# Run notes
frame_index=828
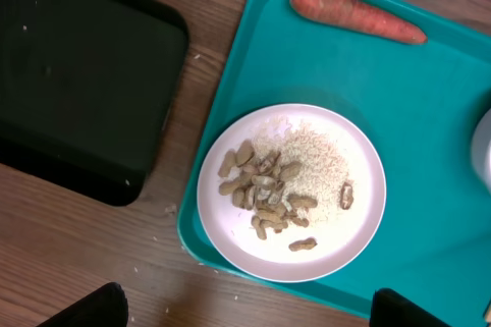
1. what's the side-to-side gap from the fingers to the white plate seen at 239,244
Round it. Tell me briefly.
Roughly 1 centimeter left for the white plate seen at 239,244.
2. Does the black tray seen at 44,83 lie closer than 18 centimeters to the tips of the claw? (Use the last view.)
nope
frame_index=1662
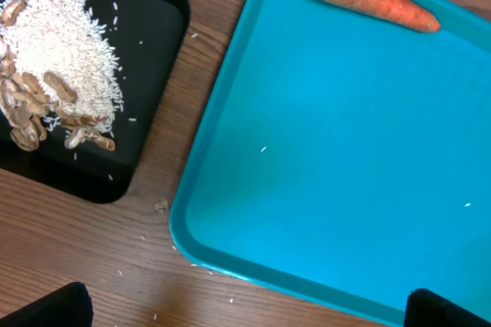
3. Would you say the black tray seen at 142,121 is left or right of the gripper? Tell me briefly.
Left, no doubt.
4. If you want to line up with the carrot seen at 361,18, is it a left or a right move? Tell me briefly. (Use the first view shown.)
Hmm, right.
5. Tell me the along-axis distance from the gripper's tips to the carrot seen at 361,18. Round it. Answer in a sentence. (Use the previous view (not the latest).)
It's 24 centimeters.
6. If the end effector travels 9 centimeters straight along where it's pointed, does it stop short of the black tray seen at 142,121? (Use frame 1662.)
yep
